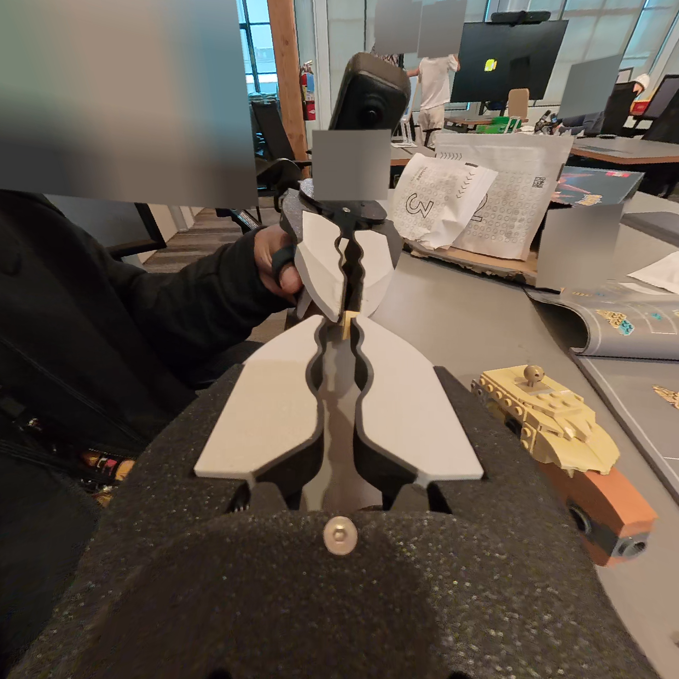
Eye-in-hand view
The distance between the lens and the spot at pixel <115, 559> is 0.05 m.
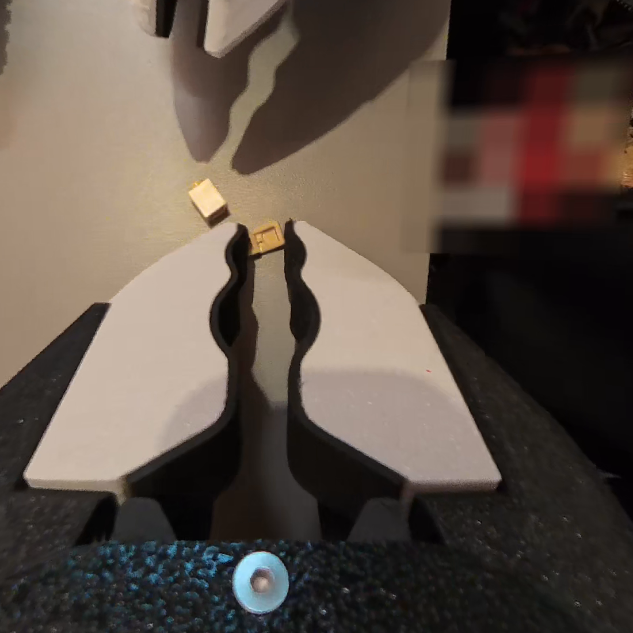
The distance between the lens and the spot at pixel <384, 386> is 0.08 m.
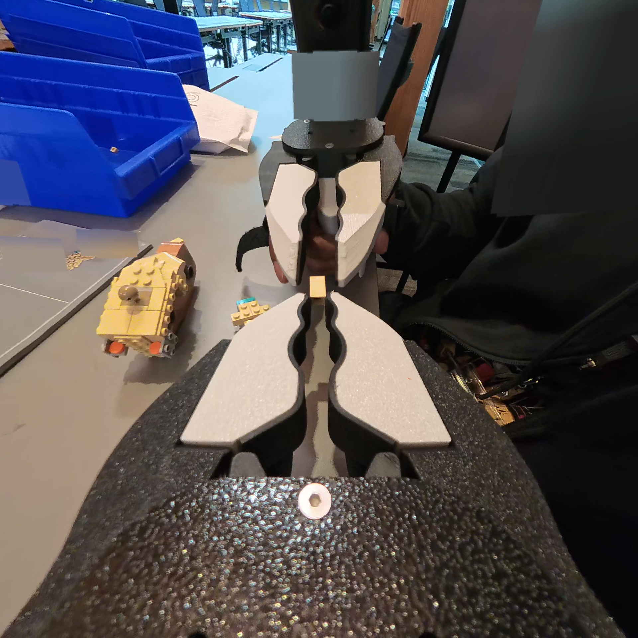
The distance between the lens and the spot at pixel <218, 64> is 3.97 m.
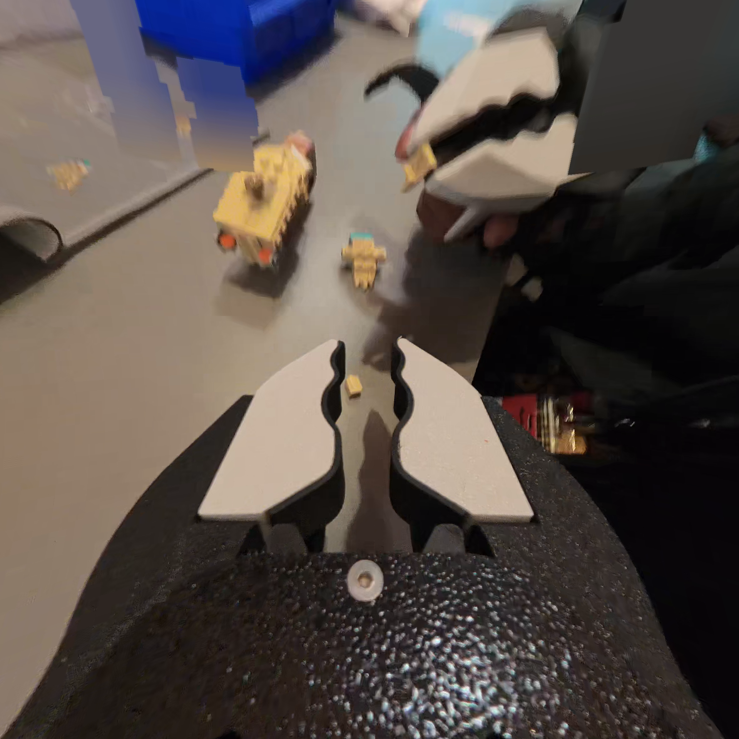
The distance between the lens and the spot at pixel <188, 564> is 0.05 m.
